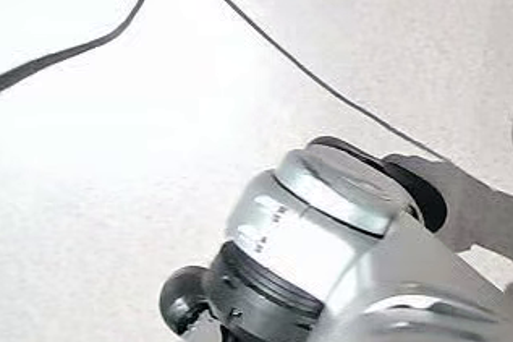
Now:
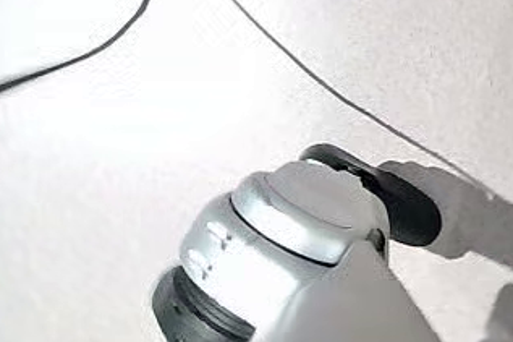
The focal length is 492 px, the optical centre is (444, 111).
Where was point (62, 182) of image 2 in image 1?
[57, 192]
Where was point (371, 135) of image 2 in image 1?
[370, 129]
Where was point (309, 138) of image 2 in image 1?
[311, 133]
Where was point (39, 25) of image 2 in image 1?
[25, 33]
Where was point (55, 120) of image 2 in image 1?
[47, 130]
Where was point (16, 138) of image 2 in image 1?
[6, 150]
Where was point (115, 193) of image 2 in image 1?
[113, 201]
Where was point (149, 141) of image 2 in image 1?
[146, 146]
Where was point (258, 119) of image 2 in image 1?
[256, 117]
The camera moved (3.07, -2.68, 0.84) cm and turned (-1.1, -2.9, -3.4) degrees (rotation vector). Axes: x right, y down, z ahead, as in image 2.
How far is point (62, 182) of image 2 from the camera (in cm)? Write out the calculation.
Same point in image 1: (57, 192)
Lens distortion: too large to triangulate
Depth by eye: about 58.1 cm
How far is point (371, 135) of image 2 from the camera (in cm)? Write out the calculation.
Same point in image 1: (370, 129)
Lens distortion: small
With the camera's turn undone = (370, 129) rotated by (1.1, 2.9, 3.4) degrees = (395, 116)
Parallax in x = 395 - 371 = 24 px
Pixels from centre = 395 - 444 = -49 px
Depth = (focal length * move right - pixels from centre * move ahead) / parallax = (492 * 3.07 - (-49) * 0.84) / 24 = (1510.44 - (-41.16)) / 24 = 1551.6 / 24 = 64.6 cm
